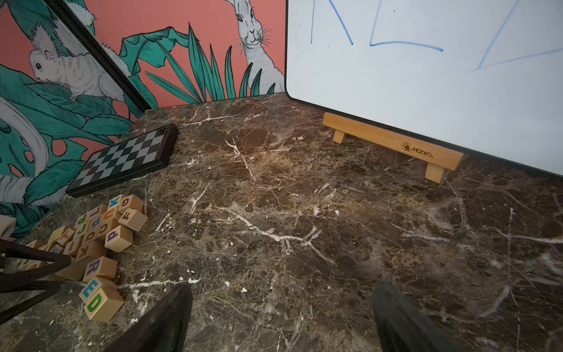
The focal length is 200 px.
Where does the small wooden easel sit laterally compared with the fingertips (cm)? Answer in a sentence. I need to move sideways to line up with the small wooden easel, and the move is 19.5 centimetres right.
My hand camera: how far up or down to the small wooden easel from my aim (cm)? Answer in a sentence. Measured in the wrist cam image, the small wooden easel's vertical distance from the end effector's aim line is 0.5 centimetres up.
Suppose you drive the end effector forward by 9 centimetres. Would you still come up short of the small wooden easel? yes
